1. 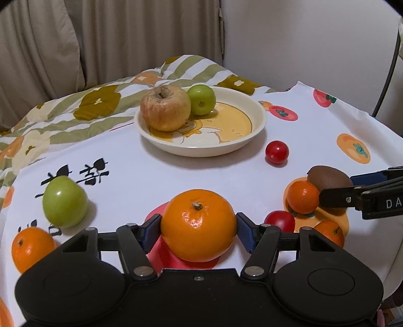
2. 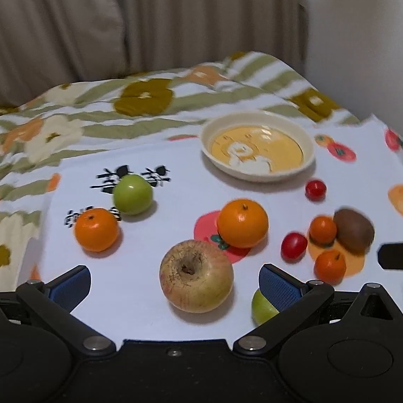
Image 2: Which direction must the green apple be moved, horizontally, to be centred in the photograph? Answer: right
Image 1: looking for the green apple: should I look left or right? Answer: left
